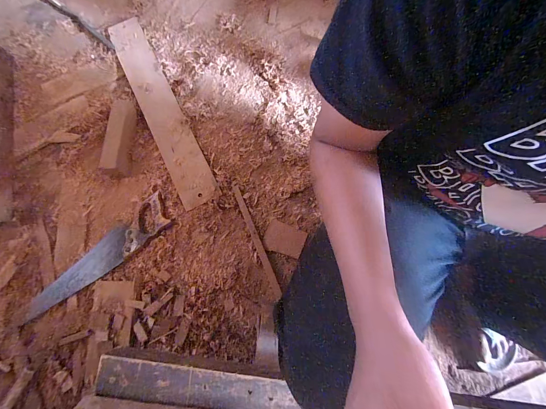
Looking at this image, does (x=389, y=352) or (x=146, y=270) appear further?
(x=146, y=270)

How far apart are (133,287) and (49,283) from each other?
0.957 ft

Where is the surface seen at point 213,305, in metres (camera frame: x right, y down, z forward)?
(-0.155, 0.256, 0.677)

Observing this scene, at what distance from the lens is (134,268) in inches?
27.83

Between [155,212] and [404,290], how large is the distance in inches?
25.71

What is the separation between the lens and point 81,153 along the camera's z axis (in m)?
0.812

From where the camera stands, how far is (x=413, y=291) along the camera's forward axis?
1.164ft

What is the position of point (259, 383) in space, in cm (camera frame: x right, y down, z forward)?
(-2.2, 26.6, 40.3)

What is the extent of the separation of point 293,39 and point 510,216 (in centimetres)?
84.4

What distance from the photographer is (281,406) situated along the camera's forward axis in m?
0.399

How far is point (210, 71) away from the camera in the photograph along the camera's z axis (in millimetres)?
869

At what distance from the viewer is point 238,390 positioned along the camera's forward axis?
40.4cm

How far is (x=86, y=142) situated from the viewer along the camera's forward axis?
0.816 metres

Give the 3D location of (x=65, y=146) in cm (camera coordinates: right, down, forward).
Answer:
(-65.3, -18.5, 80.5)

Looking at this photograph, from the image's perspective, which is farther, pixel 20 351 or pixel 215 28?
pixel 215 28

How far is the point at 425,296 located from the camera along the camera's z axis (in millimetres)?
354

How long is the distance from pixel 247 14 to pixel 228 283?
0.903m

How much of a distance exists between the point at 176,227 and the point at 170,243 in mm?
45

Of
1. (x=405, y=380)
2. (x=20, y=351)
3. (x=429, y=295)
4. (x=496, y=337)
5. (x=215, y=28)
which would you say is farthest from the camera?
(x=215, y=28)

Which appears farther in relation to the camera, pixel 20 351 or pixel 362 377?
pixel 20 351

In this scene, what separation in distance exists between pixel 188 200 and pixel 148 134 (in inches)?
10.39

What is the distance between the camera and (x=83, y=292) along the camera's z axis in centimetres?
72.4

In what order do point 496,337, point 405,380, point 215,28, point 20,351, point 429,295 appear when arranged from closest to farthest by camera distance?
point 405,380 < point 429,295 < point 496,337 < point 20,351 < point 215,28
